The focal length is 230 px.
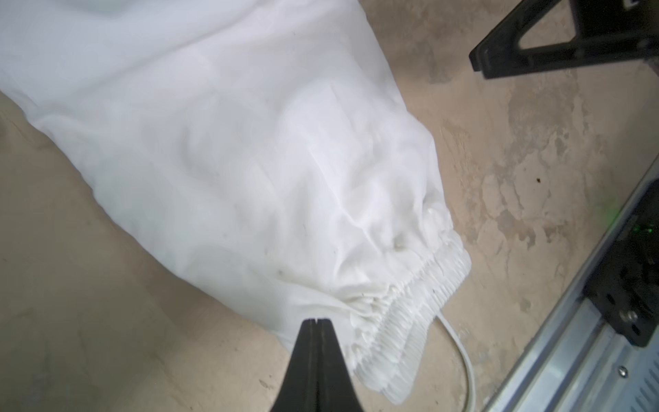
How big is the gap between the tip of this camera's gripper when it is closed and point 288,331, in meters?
0.079

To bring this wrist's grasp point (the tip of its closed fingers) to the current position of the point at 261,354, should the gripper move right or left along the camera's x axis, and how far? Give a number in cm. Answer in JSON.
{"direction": "left", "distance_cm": 4.6}

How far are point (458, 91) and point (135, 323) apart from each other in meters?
0.368

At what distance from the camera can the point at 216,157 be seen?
17.8 cm

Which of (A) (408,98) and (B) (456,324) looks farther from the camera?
(A) (408,98)

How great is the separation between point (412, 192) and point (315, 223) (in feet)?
0.272

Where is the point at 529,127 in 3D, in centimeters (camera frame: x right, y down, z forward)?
(24.9, -8.1, 27.6)

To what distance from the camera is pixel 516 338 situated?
0.726 feet

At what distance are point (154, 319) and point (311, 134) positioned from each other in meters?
0.174

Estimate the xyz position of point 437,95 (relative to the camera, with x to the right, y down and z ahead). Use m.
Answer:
(0.130, -0.110, 0.258)

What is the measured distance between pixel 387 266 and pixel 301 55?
18.8 cm

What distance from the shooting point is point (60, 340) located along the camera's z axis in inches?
6.20

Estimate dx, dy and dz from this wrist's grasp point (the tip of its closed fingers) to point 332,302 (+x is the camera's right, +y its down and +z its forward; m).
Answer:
(0.007, 0.018, 0.071)

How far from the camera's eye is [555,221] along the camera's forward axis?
0.840ft

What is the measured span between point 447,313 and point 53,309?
0.308m

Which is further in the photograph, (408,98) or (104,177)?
(408,98)

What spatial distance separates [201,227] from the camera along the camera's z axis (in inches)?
6.71

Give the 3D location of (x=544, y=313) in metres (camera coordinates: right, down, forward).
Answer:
(0.225, 0.106, 0.231)

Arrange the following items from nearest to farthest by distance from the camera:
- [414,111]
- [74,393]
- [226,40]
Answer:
[74,393]
[226,40]
[414,111]

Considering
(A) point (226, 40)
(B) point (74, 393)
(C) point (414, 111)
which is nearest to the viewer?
(B) point (74, 393)

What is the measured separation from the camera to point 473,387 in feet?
0.660

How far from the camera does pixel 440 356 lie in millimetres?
204

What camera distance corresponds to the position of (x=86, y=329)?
0.161 m

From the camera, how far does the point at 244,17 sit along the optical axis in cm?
21.1

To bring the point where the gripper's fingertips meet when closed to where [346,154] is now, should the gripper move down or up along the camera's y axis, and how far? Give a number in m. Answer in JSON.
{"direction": "up", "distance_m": 0.085}

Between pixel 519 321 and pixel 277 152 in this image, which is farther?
pixel 519 321

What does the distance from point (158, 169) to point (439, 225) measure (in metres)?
0.227
